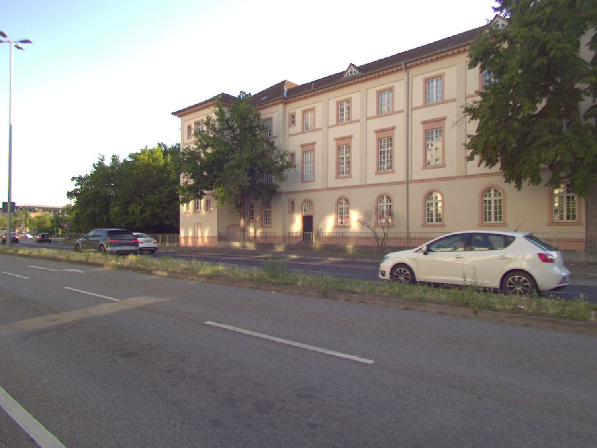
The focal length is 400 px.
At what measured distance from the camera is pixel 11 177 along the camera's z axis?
26508 millimetres

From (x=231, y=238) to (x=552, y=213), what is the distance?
2402 cm

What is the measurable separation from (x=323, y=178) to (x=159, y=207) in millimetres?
19775

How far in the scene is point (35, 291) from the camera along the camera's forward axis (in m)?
9.57

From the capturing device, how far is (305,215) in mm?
33534

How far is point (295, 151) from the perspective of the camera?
1358 inches

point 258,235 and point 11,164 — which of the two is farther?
point 258,235

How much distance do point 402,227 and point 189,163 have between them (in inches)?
706

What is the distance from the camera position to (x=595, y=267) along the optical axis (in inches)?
301

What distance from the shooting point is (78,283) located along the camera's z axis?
10983 millimetres

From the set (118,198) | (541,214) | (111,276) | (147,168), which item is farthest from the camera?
(118,198)

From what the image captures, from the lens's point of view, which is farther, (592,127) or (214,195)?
(214,195)

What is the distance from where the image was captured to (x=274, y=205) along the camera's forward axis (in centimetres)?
3525

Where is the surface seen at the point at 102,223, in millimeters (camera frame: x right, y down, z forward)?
(-25434, -75, 50308)

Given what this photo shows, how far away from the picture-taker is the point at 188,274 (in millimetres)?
11904

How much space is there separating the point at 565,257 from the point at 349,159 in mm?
23838

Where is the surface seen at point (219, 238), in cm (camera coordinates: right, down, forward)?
(-698, 119, 3471)

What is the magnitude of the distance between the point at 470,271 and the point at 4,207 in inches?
1174

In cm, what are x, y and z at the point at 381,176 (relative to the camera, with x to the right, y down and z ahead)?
(600, -332, 2917)

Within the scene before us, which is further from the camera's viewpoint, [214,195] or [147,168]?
[147,168]

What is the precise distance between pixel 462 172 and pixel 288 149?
592 inches

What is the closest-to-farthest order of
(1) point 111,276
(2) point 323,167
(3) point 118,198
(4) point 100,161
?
(1) point 111,276, (2) point 323,167, (3) point 118,198, (4) point 100,161

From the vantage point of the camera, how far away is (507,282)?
8.31 meters
